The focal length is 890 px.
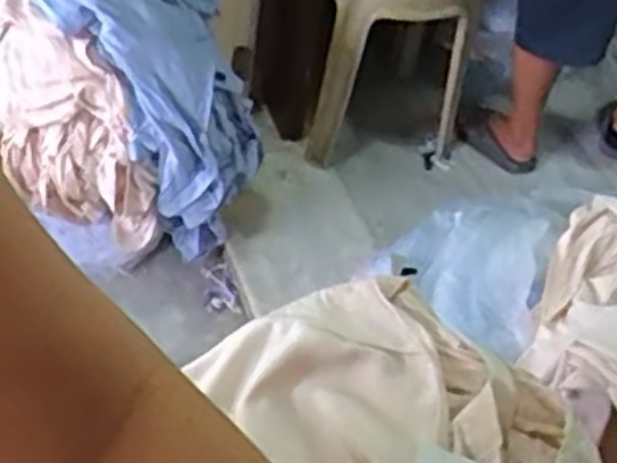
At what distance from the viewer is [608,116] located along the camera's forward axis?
2.128m

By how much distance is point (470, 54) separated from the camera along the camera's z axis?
6.840 ft

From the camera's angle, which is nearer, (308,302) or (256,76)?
(308,302)

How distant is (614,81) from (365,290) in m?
1.498

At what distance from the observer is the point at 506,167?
2.041 m

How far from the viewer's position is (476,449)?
57.1 cm

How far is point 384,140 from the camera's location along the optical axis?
6.781 ft

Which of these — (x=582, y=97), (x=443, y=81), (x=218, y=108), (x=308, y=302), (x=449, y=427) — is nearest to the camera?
(x=449, y=427)

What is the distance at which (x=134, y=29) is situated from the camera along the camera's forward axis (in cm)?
135.1

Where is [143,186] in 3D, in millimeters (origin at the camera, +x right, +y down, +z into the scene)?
(-269, -74, 1433)

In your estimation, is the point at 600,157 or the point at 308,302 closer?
the point at 308,302

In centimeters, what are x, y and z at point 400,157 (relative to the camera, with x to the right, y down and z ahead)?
(20.7, -16.6, 205.2)

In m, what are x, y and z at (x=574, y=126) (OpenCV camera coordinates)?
(0.623, -0.246, 2.168)

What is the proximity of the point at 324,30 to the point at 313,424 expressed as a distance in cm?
131.7

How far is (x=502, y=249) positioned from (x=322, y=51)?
67.0 cm

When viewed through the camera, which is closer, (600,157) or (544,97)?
(600,157)

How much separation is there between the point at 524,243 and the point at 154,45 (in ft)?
2.108

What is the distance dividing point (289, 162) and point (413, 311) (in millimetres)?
1252

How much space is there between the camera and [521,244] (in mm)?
1378

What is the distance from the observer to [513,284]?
132.5cm

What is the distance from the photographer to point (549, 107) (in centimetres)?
227.0

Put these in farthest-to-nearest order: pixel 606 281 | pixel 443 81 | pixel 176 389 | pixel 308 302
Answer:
pixel 443 81 > pixel 606 281 > pixel 308 302 > pixel 176 389

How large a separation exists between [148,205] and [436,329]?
0.883 metres
